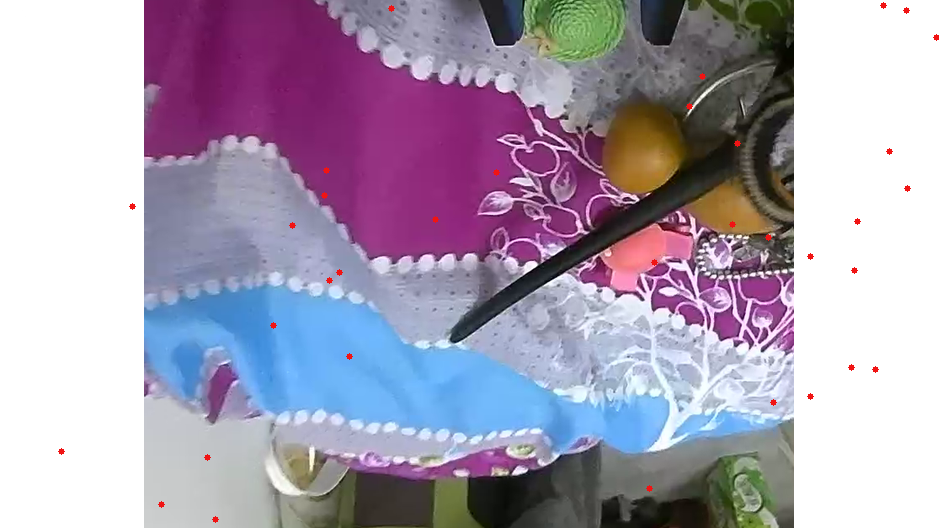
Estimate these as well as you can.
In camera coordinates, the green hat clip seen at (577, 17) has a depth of 0.102m.
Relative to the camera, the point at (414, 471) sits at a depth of 0.279m.
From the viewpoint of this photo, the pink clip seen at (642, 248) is 0.173m away.
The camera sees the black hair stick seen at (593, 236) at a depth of 0.155m.
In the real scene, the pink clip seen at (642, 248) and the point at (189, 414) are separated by 0.517m, point to point.
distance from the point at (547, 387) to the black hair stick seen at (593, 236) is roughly 0.084m
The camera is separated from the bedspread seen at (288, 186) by 0.180m.
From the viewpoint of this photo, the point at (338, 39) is 0.130m away.
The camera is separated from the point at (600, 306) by 0.208m.
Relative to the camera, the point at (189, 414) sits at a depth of 0.488m.
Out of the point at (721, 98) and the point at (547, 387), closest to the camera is the point at (721, 98).
